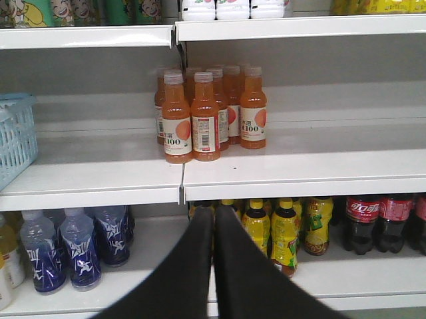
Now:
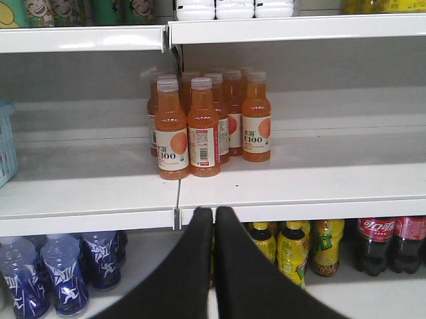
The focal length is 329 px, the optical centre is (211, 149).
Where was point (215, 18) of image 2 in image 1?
[215, 19]
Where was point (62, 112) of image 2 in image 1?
[77, 105]
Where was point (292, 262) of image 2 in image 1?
[285, 238]
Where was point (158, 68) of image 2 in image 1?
[164, 64]
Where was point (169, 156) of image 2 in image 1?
[174, 142]
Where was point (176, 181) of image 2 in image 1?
[181, 165]
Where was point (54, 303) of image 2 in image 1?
[70, 275]
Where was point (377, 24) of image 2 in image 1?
[355, 24]
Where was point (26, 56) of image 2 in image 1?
[45, 53]
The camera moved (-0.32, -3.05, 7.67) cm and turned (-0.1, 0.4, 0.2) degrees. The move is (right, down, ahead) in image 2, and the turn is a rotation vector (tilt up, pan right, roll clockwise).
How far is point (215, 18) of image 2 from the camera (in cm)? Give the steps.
In image 1: (215, 19)
Lens distortion: small
Corrected for the turn = (215, 19) rotated by (0.1, -0.4, -0.2) degrees = (212, 18)
Disparity in x = 212 − 215 = -3 px, too small to triangulate
Depth ≈ 55.5 cm
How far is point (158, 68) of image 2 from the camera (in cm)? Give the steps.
In image 1: (164, 64)
Lens distortion: small
Corrected for the turn = (164, 64) rotated by (0.1, -0.4, -0.2) degrees = (161, 63)
Disparity in y = 63 − 68 = -5 px, too small to triangulate
Depth ≈ 82.4 cm
